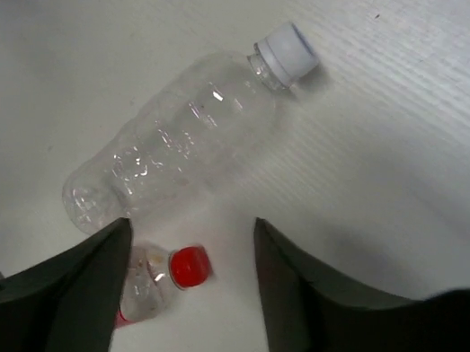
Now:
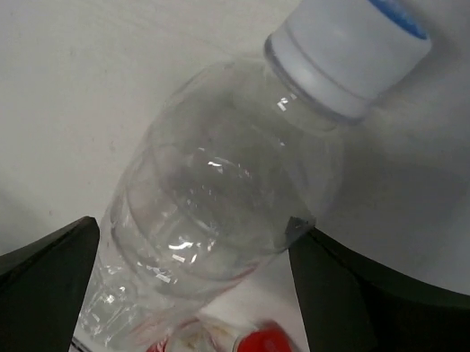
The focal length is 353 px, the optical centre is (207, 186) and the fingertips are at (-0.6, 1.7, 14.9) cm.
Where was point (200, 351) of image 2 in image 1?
[140, 274]
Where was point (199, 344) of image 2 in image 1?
[140, 268]
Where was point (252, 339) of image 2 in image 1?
[184, 251]
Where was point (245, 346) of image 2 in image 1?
[178, 255]
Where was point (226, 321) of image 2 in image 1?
[163, 248]
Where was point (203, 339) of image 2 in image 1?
[143, 266]
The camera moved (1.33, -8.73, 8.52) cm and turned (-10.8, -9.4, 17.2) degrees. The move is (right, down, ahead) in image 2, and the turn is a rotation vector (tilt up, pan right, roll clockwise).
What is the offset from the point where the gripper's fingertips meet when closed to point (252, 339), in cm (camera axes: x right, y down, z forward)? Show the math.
Match in image 1: (184, 251)
Lens distortion: small
Corrected for the turn = (184, 251) rotated by (10.8, 9.4, -17.2) degrees = (251, 180)
Shift in y = 180 - 339 = -159 px
Pixels from centre = 180 - 186 = -6 px
Depth = (focal length · move down - pixels from centre · move ahead) / shift = (353 · (-8.73) - (-6) · 8.52) / (-159) = (-3081.69 - (-51.12)) / (-159) = -3030.57 / (-159) = 19.1 cm
Right of the camera = (x - centre x) · depth / focal length = (252 - 207) · 19.1 / 353 = 2.4 cm
Down from the camera = (y - centre y) · depth / focal length = (339 - 186) · 19.1 / 353 = 8.3 cm
Offset = (right, down, depth) - fingertips = (2.4, 8.3, 19.1) - (-0.6, 1.7, 14.9) = (3.0, 6.6, 4.2) cm
Would the fingertips close on that exact spot? no
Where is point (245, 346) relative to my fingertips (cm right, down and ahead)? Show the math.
Match in image 1: (178, 255)
Lens distortion: small
Corrected for the turn = (178, 255) rotated by (10.8, 9.4, -17.2) degrees = (247, 185)
Shift in y = 185 - 346 = -161 px
Pixels from centre = 185 - 186 = -1 px
Depth = (focal length · move down - pixels from centre · move ahead) / shift = (353 · (-8.73) - (-1) · 8.52) / (-161) = (-3081.69 - (-8.52)) / (-161) = -3073.17 / (-161) = 19.1 cm
Right of the camera = (x - centre x) · depth / focal length = (245 - 207) · 19.1 / 353 = 2.1 cm
Down from the camera = (y - centre y) · depth / focal length = (346 - 186) · 19.1 / 353 = 8.7 cm
Offset = (right, down, depth) - fingertips = (2.1, 8.7, 19.1) - (-0.6, 1.7, 14.9) = (2.7, 7.0, 4.2) cm
Would the fingertips close on that exact spot? no
